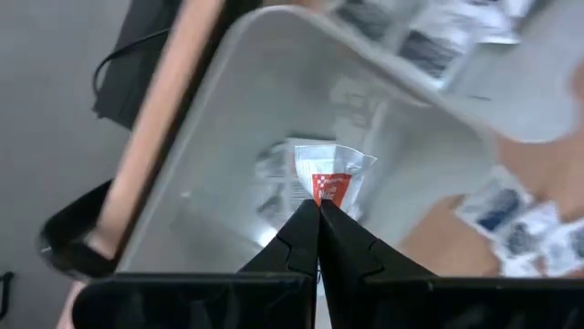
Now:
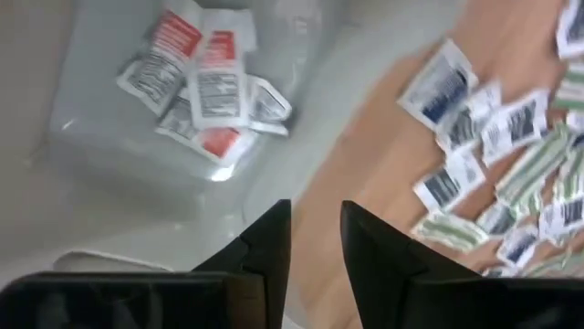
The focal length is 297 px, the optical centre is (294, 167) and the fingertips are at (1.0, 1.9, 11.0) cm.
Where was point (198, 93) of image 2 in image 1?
[290, 195]
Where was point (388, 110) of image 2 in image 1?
[443, 217]
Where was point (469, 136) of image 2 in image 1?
[527, 248]
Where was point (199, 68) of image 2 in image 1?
[295, 178]
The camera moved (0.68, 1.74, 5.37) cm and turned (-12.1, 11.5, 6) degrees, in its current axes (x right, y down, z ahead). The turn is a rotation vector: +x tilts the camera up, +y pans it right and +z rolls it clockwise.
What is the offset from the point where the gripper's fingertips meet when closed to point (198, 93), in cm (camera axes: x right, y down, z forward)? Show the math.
Same point in image 1: (290, 195)
Lens distortion: small
With the camera's turn undone = (290, 195) rotated by (12.1, -11.5, -6) degrees = (229, 135)
Shift in y = 135 - 93 = 42 px
Pixels from centre = 135 - 167 = -32 px
Depth = (focal length * move down - pixels from centre * move ahead) / shift = (297 * 1.74 - (-32) * 5.37) / 42 = (516.78 - (-171.84)) / 42 = 688.62 / 42 = 16.4 cm
Right of the camera = (x - centre x) * depth / focal length = (198 - 294) * 16.4 / 297 = -5.3 cm
Down from the camera = (y - centre y) * depth / focal length = (93 - 167) * 16.4 / 297 = -4.1 cm
Offset = (right, down, depth) - fingertips = (-5.3, -4.1, 16.4) - (1.0, 1.9, 11.0) = (-6.3, -6.0, 5.4) cm
If I closed now, would that point be between the fingertips? no
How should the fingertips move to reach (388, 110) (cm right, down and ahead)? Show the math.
Same point in image 1: (443, 217)
Lens distortion: small
With the camera's turn undone = (443, 217) rotated by (12.1, -11.5, -6) degrees = (374, 141)
Shift in y = 141 - 110 = 31 px
Pixels from centre = 141 - 167 = -26 px
Depth = (focal length * move down - pixels from centre * move ahead) / shift = (297 * 1.74 - (-26) * 5.37) / 31 = (516.78 - (-139.62)) / 31 = 656.4 / 31 = 21.2 cm
Right of the camera = (x - centre x) * depth / focal length = (388 - 294) * 21.2 / 297 = 6.7 cm
Down from the camera = (y - centre y) * depth / focal length = (110 - 167) * 21.2 / 297 = -4.1 cm
Offset = (right, down, depth) - fingertips = (6.7, -4.1, 21.2) - (1.0, 1.9, 11.0) = (5.7, -6.0, 10.2) cm
If I closed now, would that point be between the fingertips? no
